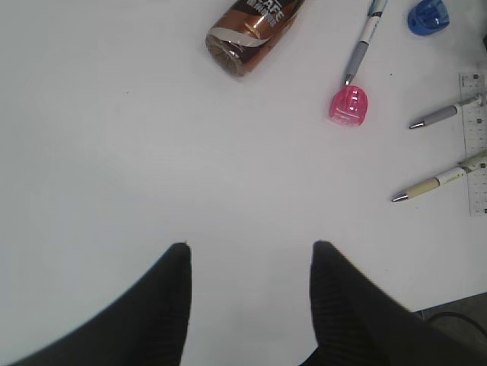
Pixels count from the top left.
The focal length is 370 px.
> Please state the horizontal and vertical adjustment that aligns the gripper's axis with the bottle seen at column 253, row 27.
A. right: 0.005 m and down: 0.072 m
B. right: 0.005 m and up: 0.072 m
B
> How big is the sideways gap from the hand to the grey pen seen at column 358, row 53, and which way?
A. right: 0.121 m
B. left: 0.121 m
A
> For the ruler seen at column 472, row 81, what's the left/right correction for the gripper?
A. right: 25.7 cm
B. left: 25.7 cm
A
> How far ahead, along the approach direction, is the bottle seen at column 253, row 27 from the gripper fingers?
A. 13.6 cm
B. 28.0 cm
B
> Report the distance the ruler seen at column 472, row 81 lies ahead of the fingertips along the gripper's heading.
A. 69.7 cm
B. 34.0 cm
B
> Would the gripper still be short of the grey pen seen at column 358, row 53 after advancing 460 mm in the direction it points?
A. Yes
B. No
B
